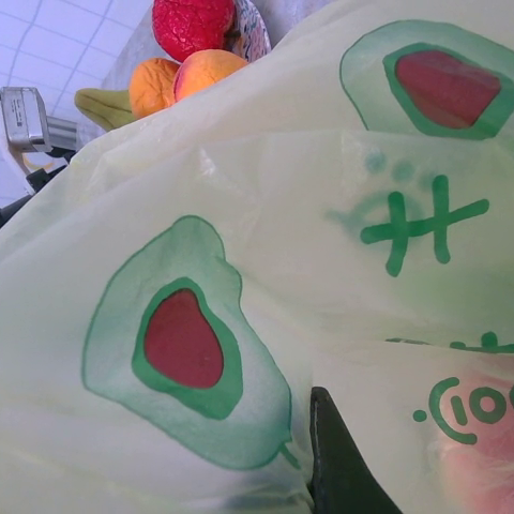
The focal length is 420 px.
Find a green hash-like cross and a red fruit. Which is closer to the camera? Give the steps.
Green hash-like cross: pixel (397, 230), depth ≈ 16.5 cm
Red fruit: pixel (189, 27), depth ≈ 31.5 cm
Compare the depths: 16.5 < 31.5
Closer: green hash-like cross
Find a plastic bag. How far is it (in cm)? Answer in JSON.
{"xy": [350, 203], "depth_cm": 16.7}
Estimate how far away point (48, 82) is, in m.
0.699
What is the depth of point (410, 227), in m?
0.164
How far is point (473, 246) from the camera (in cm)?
15.9
